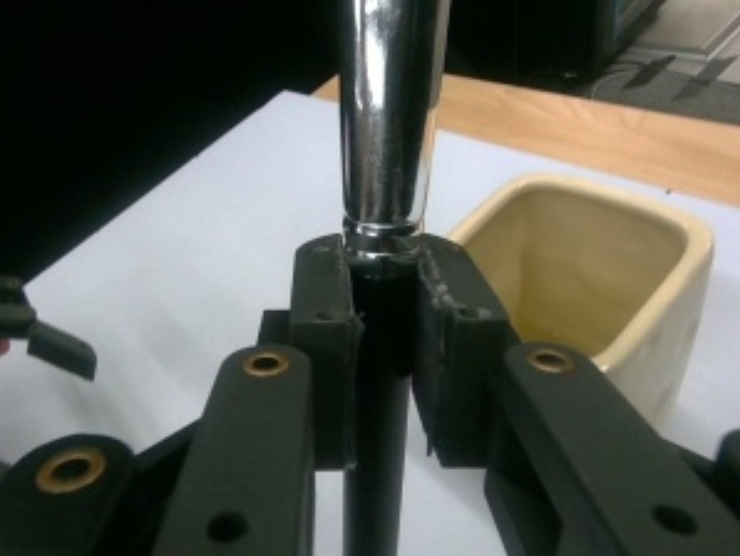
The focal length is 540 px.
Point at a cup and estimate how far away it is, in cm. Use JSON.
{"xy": [607, 266], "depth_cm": 22.7}
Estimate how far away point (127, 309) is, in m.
0.42
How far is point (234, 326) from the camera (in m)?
0.37
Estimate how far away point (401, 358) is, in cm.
9.8
